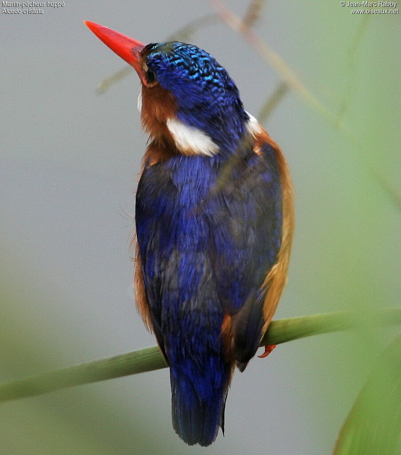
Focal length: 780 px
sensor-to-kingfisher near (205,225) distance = 183 millimetres.
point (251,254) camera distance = 183 millimetres.
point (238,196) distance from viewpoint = 184 millimetres.
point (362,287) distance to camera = 104 millimetres.
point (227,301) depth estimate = 180 millimetres.
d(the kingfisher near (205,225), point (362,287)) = 82 millimetres.
